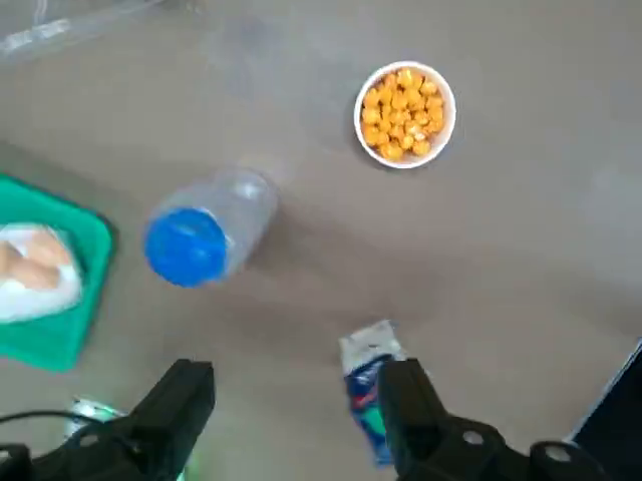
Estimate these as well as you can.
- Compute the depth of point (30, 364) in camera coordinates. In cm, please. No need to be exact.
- 59 centimetres
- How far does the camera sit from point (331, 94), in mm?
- 500 millimetres
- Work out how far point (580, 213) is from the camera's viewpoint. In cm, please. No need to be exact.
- 54 centimetres
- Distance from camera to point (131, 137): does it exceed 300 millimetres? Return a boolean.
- True
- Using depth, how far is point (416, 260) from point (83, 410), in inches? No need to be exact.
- 23 inches
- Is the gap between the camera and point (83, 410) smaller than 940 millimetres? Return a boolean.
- True
